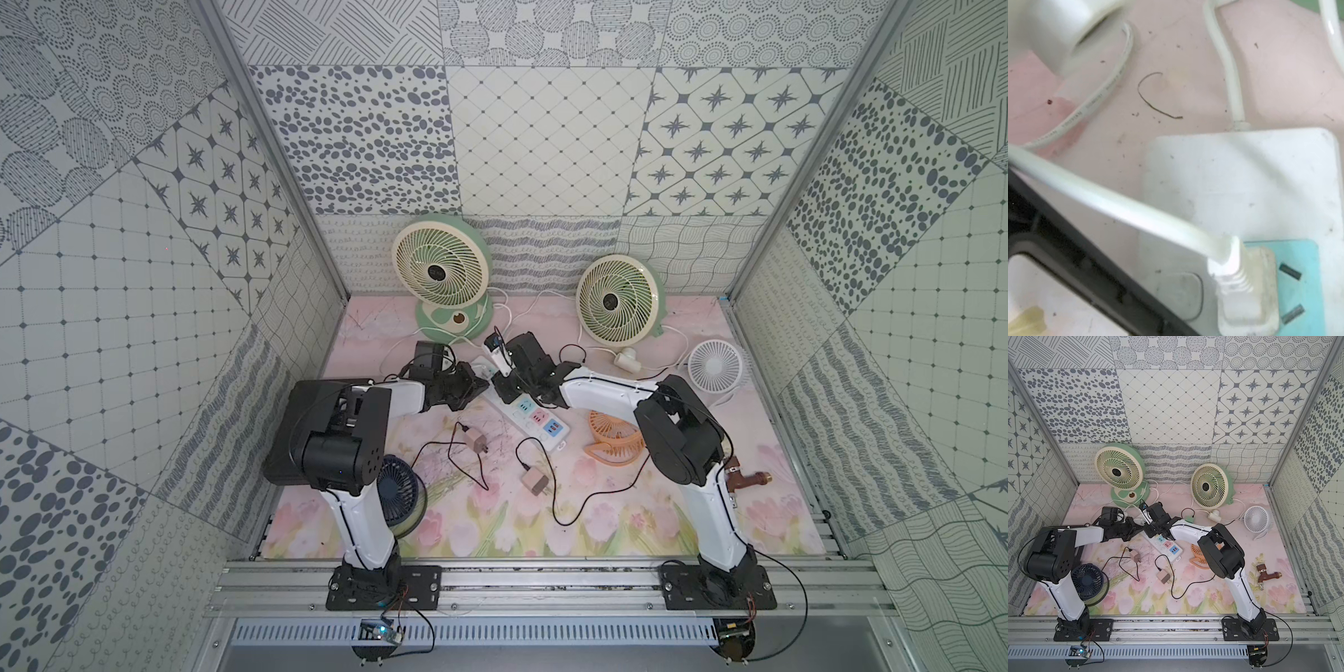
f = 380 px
| range to the blue socket at 1304,280 (cm) | 14 |
| depth order the spot at pixel 1100,28 vs the spot at pixel 1058,217 - farther | spot at pixel 1100,28 |
| deeper of the spot at pixel 1104,30 and the spot at pixel 1247,215 | spot at pixel 1247,215 |
| the spot at pixel 1193,56 depth value (cm) | 21 |
| which nearer the spot at pixel 1192,301 vs the spot at pixel 1334,39 | spot at pixel 1192,301 |
